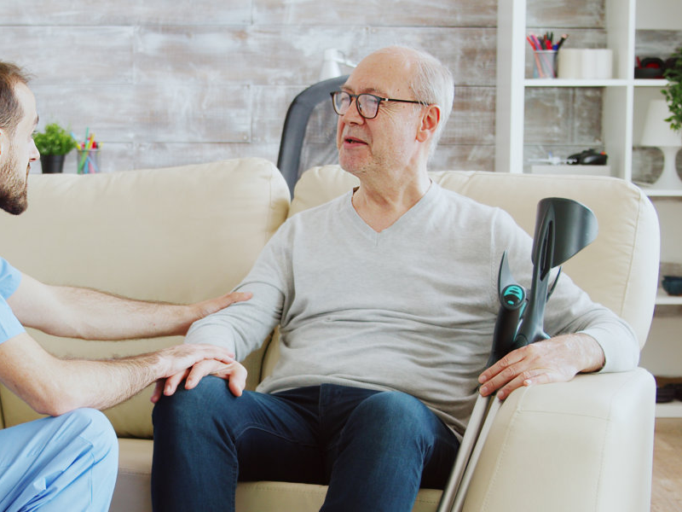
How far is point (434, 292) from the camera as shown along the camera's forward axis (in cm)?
198

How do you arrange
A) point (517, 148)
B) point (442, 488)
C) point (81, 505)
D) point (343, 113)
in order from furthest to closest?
point (517, 148)
point (343, 113)
point (442, 488)
point (81, 505)

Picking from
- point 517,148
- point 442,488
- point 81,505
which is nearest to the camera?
point 81,505

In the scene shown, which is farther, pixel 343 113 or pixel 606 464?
pixel 343 113

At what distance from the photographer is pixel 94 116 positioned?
4003mm

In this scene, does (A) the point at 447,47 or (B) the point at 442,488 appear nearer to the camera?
(B) the point at 442,488

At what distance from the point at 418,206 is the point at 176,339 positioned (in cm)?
53

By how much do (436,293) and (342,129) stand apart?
0.37m

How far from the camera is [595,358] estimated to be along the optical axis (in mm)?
1768

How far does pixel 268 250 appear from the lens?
2101mm

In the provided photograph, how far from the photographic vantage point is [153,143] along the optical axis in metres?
4.04

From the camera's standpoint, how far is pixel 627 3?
12.6ft

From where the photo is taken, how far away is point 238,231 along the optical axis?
7.18ft

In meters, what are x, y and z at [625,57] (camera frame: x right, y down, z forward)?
(0.95, -0.67, 3.88)

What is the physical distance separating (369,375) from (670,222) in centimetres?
254

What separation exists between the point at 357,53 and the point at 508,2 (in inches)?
21.9

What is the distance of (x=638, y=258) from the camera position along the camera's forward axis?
2077mm

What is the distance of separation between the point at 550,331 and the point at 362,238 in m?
0.37

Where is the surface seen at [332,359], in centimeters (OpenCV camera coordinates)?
(-2, 18, 192)

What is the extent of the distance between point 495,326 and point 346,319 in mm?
303

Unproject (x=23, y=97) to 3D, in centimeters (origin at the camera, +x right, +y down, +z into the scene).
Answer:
(-45, -23, 154)

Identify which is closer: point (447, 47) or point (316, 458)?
point (316, 458)

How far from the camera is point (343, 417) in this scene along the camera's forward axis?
179 centimetres
